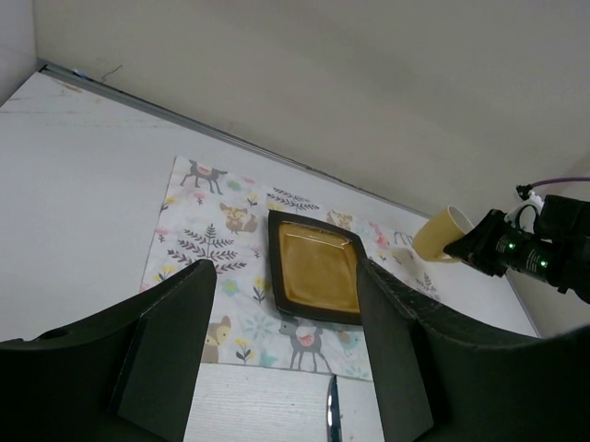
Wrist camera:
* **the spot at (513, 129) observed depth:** 79.5 cm.
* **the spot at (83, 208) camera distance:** 47.6 cm.
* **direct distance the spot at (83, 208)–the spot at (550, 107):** 90.3 cm.
